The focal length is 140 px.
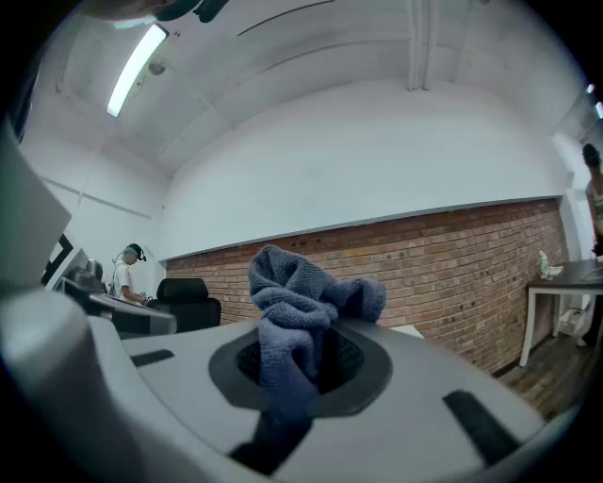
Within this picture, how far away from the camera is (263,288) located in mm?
88

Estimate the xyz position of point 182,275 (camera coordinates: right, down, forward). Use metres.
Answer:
(-1.690, 0.474, 1.576)

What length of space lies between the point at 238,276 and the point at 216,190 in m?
0.959

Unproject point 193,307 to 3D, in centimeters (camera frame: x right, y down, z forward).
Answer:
(-78.3, 46.0, 79.8)

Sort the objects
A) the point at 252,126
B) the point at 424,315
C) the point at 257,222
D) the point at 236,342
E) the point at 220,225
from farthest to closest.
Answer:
the point at 252,126
the point at 220,225
the point at 257,222
the point at 424,315
the point at 236,342

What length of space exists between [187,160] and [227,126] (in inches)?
45.30

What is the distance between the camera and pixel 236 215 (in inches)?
45.28

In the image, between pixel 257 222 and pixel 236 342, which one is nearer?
pixel 236 342

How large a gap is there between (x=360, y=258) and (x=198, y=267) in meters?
1.745

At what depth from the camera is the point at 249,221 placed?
3.549ft

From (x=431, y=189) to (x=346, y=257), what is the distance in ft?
2.302

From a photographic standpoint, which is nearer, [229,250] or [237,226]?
[237,226]

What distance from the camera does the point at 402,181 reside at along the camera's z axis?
749mm

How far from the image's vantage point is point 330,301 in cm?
8.6

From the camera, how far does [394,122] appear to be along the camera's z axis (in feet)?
2.730

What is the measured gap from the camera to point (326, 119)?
1.049 metres

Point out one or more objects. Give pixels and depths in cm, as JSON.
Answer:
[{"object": "cloth", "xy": [300, 291], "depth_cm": 8.1}]

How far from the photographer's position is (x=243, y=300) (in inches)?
44.73
